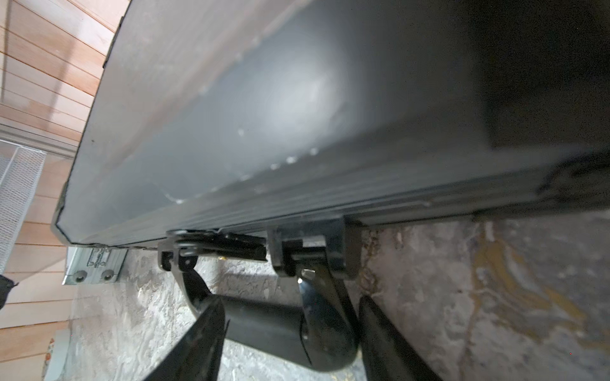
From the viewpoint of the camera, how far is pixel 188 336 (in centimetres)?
6.6

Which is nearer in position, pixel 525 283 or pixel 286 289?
pixel 525 283

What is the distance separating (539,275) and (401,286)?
4.4 centimetres

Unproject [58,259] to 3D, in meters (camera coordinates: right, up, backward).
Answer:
(-0.672, -0.192, -0.610)

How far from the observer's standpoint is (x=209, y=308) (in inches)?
3.05

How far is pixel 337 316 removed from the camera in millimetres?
81

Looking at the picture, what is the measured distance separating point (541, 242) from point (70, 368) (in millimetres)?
722

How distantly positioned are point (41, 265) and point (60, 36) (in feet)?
1.85

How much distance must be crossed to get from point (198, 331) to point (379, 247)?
0.274 feet

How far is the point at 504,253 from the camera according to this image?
0.254ft

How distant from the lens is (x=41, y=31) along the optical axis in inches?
15.19

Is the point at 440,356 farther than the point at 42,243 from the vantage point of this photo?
No

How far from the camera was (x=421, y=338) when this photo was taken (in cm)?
8.7

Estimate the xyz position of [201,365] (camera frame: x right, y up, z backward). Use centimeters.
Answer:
(-2.6, -4.7, -6.0)

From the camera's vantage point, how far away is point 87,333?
15.96 inches

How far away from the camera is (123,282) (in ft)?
1.10

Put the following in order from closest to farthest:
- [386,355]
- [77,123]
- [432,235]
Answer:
[386,355], [432,235], [77,123]

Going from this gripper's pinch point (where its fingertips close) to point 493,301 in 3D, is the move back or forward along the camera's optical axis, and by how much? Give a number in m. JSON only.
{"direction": "back", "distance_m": 0.019}

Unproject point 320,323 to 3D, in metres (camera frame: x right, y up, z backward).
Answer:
(0.011, -0.049, -0.083)

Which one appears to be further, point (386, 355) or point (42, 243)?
point (42, 243)

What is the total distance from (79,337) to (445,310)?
0.66m

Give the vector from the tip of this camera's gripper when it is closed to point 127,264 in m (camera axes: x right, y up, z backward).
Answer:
(-0.266, -0.065, -0.247)

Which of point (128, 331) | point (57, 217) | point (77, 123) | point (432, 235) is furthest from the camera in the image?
point (77, 123)

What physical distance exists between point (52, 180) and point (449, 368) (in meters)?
0.94

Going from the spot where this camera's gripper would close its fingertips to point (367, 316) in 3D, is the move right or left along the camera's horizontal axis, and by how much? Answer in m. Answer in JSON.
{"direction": "right", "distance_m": 0.029}

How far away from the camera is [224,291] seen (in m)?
0.17

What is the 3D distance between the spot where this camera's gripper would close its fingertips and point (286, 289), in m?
0.04
